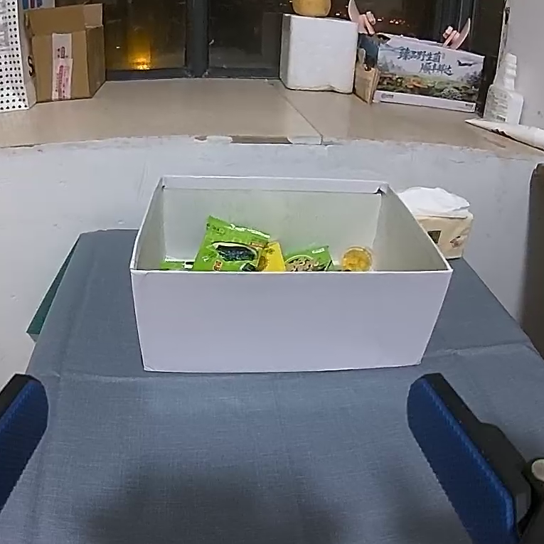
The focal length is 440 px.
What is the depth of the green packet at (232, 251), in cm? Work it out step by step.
Actual size ≈ 7.0 cm
Opposite edges: (202, 242), (258, 260)
Size in the image = sqrt((258 - 202)^2 + (260 - 242)^2) = 59 px
Depth = focal length * actual size / size in the image = 440 * 7.0 / 59 = 52.2 cm
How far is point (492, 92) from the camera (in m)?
0.85
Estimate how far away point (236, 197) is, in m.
0.54
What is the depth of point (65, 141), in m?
0.63
